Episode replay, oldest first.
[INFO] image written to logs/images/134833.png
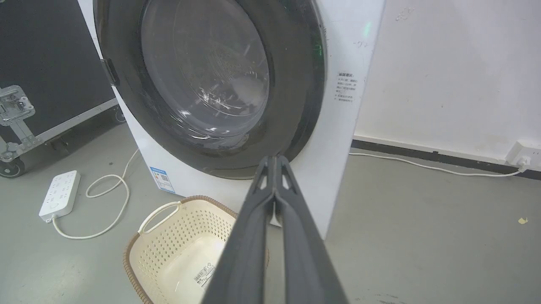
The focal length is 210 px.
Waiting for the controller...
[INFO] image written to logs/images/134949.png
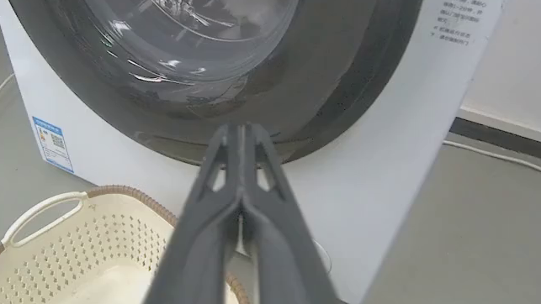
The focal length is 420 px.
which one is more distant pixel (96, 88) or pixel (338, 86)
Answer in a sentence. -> The farther one is pixel (96, 88).
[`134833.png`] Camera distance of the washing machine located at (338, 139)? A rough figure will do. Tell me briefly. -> Somewhere near 385 mm.
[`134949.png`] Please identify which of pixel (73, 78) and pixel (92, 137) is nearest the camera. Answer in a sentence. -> The nearer one is pixel (73, 78).
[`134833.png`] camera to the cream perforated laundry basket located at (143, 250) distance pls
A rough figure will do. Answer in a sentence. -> The depth is 486 mm.
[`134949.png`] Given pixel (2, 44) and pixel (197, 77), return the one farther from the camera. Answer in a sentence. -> It's pixel (2, 44).
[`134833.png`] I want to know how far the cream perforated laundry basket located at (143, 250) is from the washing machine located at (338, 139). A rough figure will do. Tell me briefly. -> Somewhere around 512 mm.
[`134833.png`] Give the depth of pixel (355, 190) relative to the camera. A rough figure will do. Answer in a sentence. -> The depth is 773 mm.
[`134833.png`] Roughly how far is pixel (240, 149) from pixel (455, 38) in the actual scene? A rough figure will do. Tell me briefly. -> Looks like 777 mm.
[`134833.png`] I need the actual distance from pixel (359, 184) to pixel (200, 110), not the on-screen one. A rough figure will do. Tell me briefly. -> About 634 mm apart.
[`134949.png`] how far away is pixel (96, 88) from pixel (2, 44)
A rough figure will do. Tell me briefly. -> Straight line: 846 mm.
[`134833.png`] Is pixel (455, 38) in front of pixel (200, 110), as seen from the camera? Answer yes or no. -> No.
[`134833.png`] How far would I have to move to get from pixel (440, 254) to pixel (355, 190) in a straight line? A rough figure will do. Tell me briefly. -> Best guess: 302 mm.
